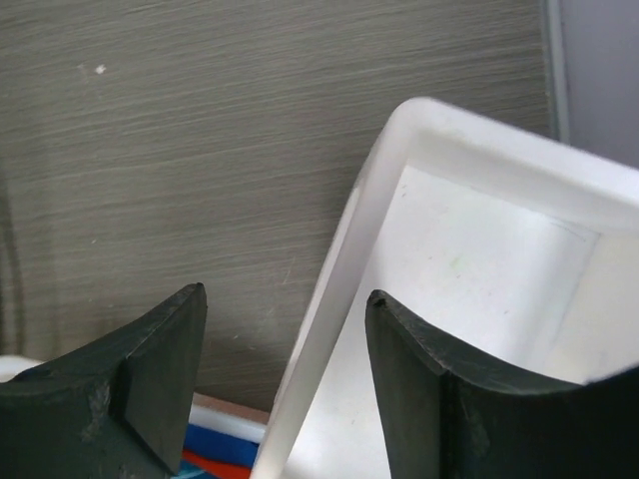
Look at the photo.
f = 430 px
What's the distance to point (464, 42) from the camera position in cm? 37.7
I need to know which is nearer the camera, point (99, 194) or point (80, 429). point (80, 429)
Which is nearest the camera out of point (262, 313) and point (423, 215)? point (423, 215)
